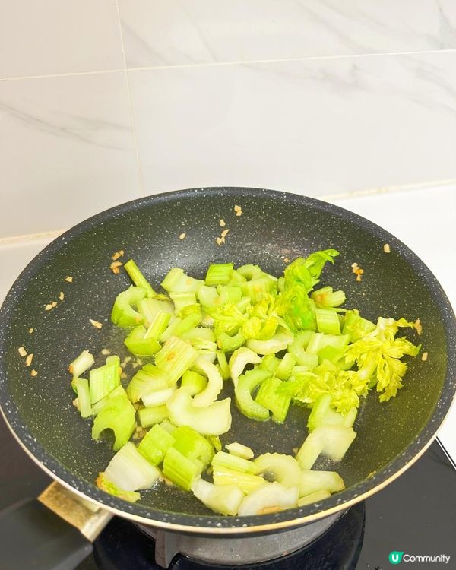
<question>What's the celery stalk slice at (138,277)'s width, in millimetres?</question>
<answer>8 mm</answer>
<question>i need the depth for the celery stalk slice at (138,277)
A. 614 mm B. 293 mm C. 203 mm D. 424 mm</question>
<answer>A</answer>
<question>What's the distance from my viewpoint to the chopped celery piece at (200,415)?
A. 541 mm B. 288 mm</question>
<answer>A</answer>
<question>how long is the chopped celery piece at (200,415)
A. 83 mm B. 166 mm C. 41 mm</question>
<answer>C</answer>
